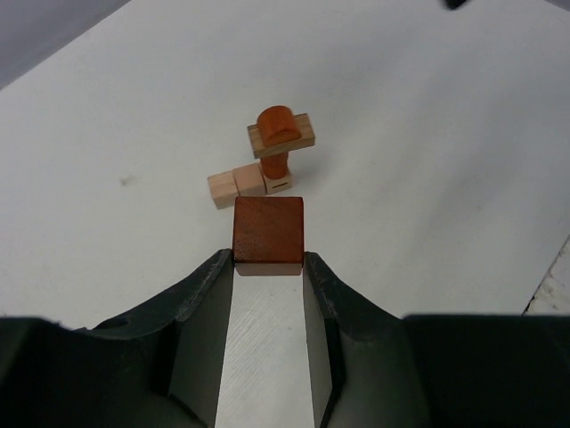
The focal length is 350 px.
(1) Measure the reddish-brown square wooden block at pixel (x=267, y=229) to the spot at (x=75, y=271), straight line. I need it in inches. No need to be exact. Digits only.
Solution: 13
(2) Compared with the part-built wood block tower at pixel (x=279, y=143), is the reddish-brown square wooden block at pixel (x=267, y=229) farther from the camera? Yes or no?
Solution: no
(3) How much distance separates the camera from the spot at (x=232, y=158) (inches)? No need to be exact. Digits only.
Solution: 17
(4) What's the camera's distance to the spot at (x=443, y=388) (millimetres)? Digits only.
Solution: 31
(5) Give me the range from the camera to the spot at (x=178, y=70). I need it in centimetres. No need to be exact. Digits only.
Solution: 49
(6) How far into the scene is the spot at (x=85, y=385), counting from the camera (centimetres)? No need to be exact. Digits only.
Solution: 4
